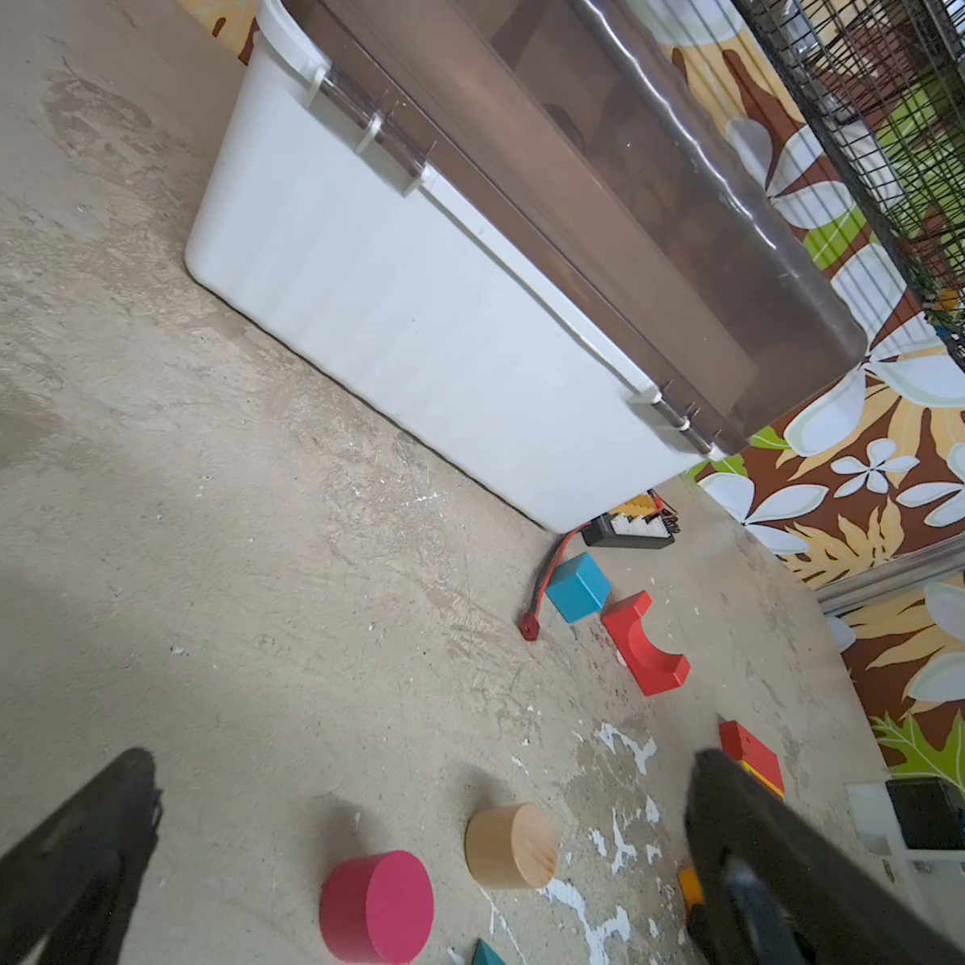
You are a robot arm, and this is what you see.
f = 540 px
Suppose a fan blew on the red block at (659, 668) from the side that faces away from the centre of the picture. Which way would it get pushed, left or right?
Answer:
left
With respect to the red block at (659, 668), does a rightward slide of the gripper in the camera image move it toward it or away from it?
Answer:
toward it
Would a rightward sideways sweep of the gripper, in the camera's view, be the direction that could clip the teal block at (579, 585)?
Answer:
yes
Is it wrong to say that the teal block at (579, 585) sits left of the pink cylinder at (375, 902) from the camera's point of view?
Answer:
yes
